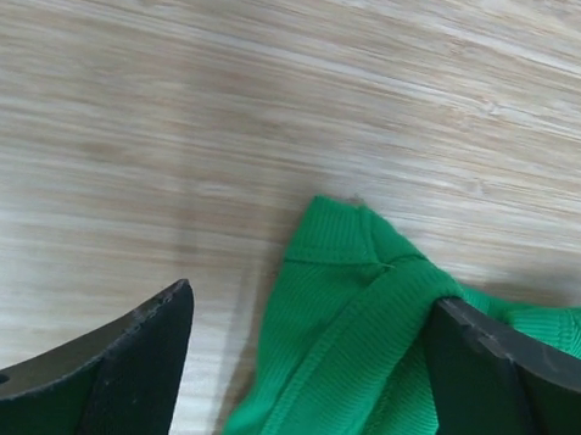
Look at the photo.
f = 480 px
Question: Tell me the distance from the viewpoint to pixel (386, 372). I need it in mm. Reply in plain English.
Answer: Close to 146 millimeters.

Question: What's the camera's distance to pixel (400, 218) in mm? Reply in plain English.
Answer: The camera is 172 millimeters from pixel (400, 218).

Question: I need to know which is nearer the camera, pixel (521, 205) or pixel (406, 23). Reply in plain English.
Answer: Pixel (406, 23) is the nearer one.

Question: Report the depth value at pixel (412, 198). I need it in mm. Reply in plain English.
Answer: About 172 millimeters.

